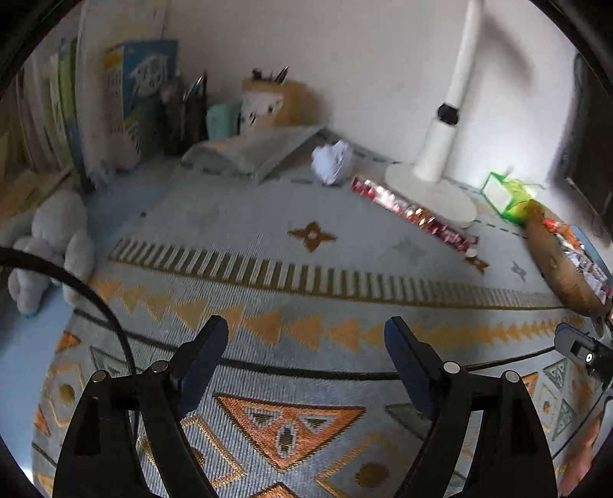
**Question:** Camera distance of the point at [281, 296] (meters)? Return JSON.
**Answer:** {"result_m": 0.162}

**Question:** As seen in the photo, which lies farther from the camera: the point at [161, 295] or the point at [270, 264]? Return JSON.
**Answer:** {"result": "point at [270, 264]"}

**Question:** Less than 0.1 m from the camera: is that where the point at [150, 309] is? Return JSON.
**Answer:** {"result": false}

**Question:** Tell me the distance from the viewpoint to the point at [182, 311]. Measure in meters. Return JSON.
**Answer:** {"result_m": 0.141}

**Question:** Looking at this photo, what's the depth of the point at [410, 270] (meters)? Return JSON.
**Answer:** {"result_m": 0.198}

